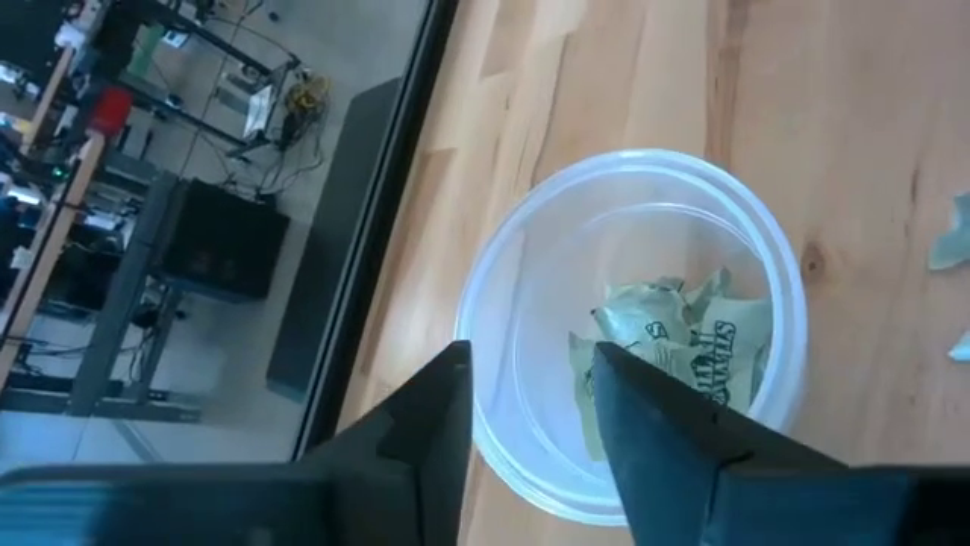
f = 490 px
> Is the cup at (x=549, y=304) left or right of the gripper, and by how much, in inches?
0.5 in right
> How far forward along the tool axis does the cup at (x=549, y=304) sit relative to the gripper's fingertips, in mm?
72 mm
